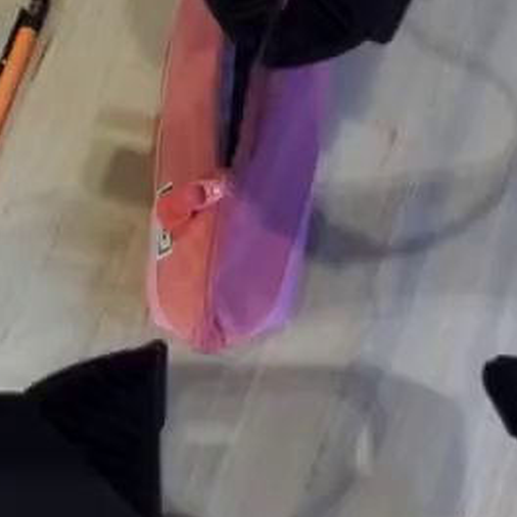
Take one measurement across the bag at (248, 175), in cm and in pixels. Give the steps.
Actual size ≈ 7.8 cm
Edges: (155, 162), (311, 184)
Size in pixels = sqrt((311 - 155)^2 + (184 - 162)^2) = 158 px
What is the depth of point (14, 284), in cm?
40.6
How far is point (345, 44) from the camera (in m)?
0.277
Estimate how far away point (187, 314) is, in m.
0.350
